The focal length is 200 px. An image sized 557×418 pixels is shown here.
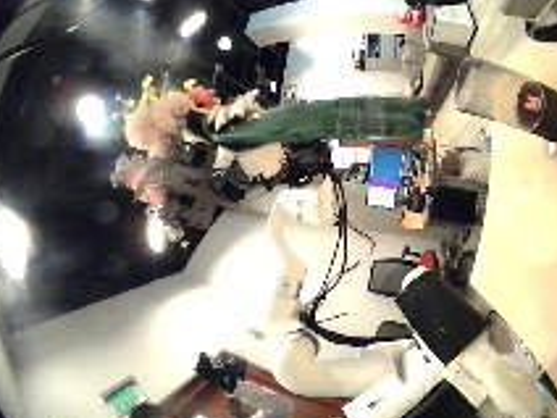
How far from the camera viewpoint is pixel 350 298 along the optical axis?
2.021 m

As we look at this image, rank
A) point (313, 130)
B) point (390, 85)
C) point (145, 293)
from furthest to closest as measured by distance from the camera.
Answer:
point (390, 85), point (145, 293), point (313, 130)

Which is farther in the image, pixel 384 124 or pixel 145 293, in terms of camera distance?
pixel 145 293

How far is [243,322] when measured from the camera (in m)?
1.905

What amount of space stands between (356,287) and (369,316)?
15.37 inches

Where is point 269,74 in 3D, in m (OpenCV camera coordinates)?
(-0.376, -3.797, 5.076)

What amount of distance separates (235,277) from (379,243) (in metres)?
2.024

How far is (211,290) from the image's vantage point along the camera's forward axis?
97.06 inches

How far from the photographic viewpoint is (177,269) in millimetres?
3126

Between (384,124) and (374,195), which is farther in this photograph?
(374,195)

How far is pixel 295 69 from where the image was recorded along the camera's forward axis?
4.935m

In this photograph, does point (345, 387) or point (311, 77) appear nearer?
point (345, 387)

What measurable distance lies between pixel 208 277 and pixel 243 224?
108.2cm

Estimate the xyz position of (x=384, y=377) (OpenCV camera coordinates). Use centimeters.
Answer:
(20.5, 34.7, 28.3)

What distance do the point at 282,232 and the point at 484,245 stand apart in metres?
0.667

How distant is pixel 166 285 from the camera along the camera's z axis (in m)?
2.501

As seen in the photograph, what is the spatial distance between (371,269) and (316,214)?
6.639 feet

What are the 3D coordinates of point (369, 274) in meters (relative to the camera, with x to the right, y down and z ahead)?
(1.097, 0.808, 2.188)

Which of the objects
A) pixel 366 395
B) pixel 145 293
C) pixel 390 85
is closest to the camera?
pixel 366 395

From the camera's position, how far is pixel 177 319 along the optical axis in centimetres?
187.1

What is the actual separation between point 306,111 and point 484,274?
0.718 metres

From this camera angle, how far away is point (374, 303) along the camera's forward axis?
6.230 feet

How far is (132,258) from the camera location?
8.024 ft
